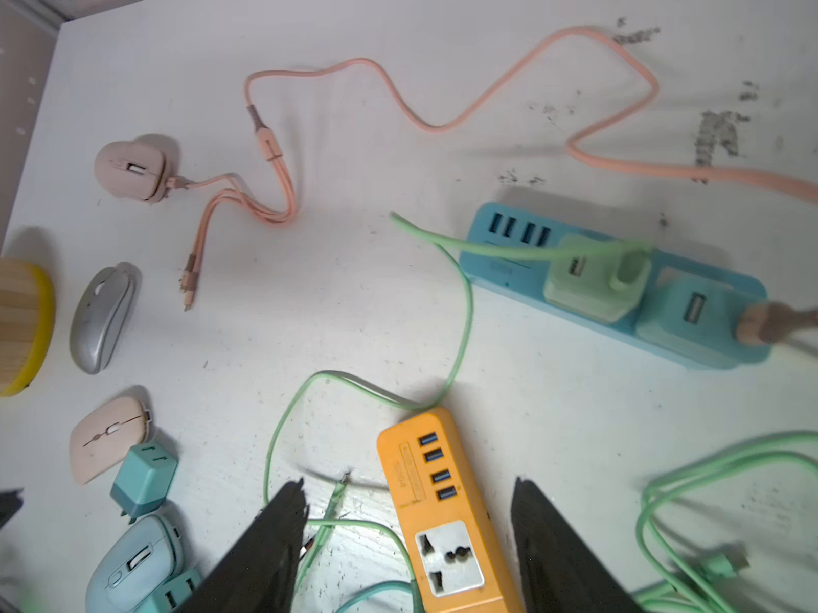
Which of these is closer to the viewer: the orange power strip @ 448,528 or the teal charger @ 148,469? the orange power strip
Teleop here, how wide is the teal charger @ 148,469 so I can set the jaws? 4.6 cm
